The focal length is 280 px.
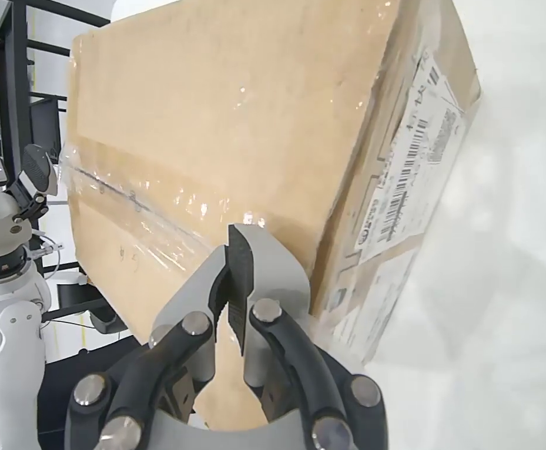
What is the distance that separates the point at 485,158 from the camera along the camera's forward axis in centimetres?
21.2

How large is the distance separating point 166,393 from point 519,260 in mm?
241

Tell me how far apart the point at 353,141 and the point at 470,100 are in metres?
0.131

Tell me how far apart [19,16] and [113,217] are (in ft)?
2.172

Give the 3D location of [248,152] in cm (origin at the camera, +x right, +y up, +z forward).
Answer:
(-1.1, 3.0, 12.0)

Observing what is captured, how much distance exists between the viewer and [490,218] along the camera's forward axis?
0.215 m

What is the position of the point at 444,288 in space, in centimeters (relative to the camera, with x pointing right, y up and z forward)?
(13.5, -5.2, 23.8)

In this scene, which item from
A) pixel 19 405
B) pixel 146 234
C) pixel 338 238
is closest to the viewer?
pixel 338 238

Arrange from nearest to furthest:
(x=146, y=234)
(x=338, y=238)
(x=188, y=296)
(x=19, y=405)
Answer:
(x=188, y=296) < (x=338, y=238) < (x=146, y=234) < (x=19, y=405)

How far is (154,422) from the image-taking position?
60 mm

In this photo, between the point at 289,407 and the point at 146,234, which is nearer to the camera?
the point at 289,407

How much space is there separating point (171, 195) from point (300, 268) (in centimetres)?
9.9

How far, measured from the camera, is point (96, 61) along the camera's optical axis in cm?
23.1

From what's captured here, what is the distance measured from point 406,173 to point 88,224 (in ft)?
0.946

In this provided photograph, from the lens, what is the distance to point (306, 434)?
6.1cm

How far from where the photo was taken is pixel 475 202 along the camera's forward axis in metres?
0.219

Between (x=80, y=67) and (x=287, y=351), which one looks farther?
(x=80, y=67)

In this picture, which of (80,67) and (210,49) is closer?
(210,49)

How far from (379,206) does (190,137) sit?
9.7cm

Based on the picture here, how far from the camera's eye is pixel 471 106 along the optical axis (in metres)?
0.194

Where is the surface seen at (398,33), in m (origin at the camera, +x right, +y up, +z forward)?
(0.043, 0.065, 0.099)

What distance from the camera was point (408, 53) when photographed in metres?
0.104

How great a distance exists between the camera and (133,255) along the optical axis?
0.720 feet
